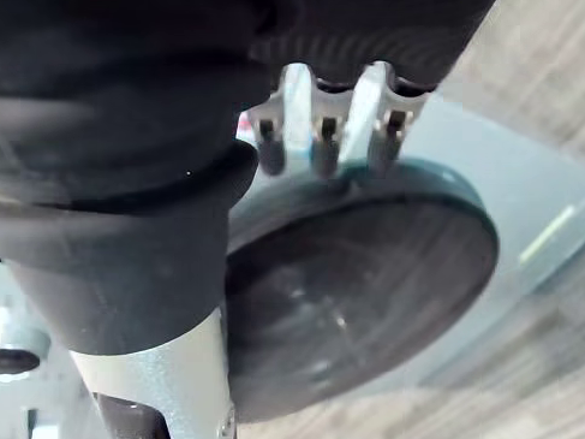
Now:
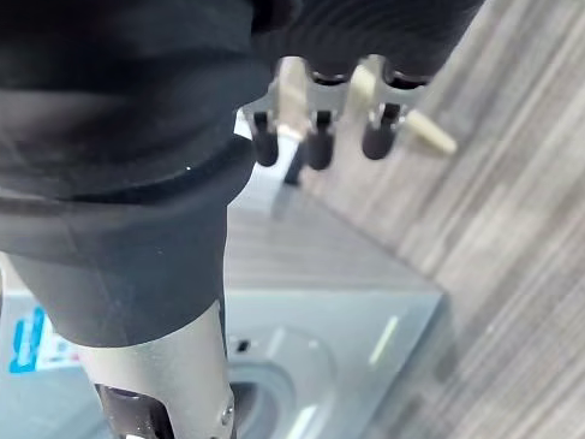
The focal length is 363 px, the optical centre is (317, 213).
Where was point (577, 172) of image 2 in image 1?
out of view
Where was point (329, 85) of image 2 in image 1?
on the gripper
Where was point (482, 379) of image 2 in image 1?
out of view
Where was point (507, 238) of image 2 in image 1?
out of view
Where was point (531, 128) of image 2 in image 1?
out of view
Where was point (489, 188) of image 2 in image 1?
out of view
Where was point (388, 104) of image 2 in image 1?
on the gripper
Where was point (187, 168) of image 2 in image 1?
on the gripper
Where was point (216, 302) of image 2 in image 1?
on the gripper
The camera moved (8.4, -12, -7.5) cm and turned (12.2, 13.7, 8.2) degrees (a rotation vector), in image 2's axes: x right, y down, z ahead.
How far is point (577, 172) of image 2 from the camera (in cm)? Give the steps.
In image 1: out of view, so can't triangulate
Estimated depth ≈ 58.9 cm
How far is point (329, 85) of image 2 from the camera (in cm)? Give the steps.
In image 1: it moves with the camera, so can't triangulate
Estimated depth ≈ 11.8 cm
